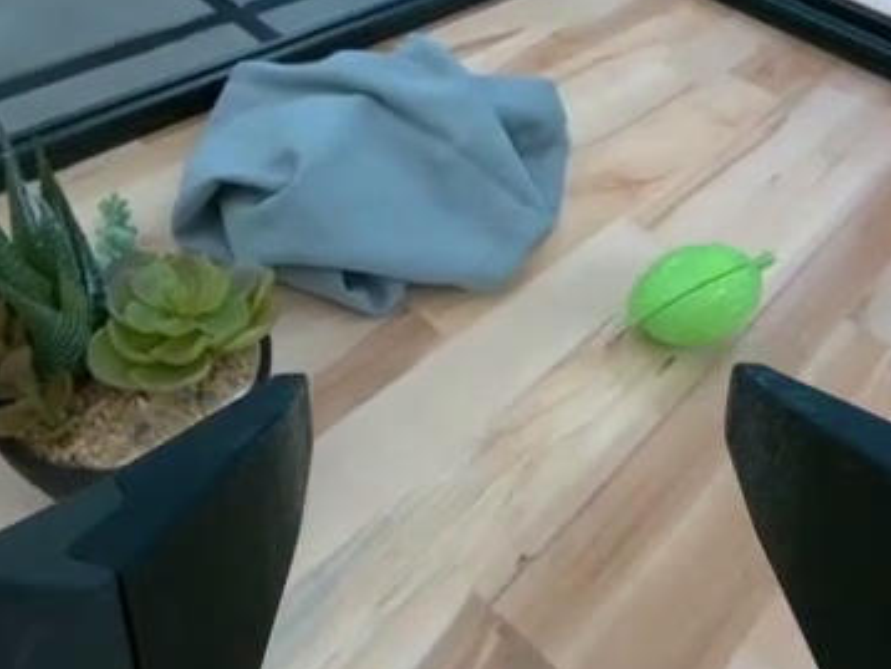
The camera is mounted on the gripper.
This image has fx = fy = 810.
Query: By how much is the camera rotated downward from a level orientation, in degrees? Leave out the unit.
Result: 49
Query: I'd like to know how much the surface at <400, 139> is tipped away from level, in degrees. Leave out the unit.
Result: 14
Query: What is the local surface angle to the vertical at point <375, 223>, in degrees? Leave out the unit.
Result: 58
